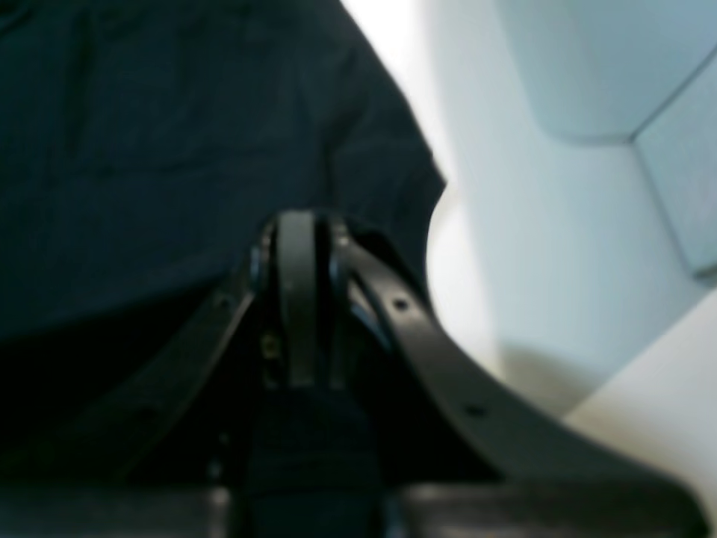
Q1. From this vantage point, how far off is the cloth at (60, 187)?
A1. around 0.237 m

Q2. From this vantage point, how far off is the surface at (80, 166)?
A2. around 0.243 m

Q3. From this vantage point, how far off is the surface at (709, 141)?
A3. around 0.252 m

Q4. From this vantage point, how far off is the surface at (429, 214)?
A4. around 0.263 m

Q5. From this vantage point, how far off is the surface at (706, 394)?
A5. around 0.244 m

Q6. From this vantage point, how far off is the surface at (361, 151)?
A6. around 0.274 m

